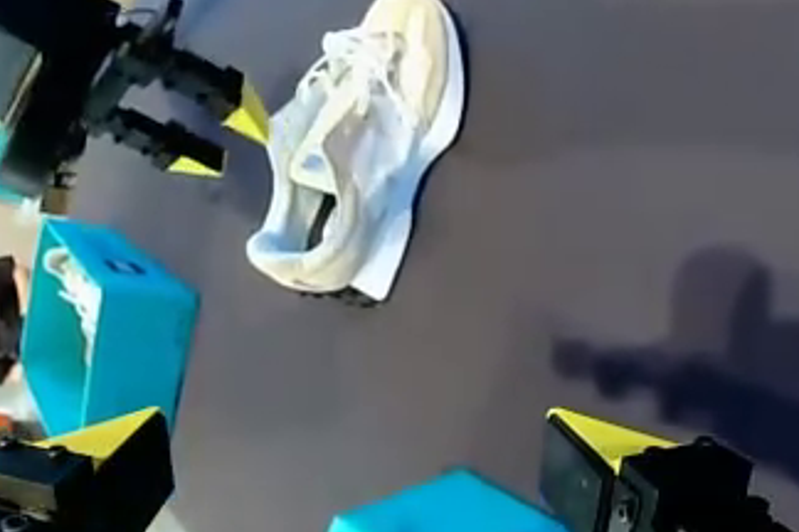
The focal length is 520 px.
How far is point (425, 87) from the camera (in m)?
0.404
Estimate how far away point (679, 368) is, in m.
0.286
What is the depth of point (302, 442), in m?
0.496
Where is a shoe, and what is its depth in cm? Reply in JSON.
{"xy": [363, 136], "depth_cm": 38.3}
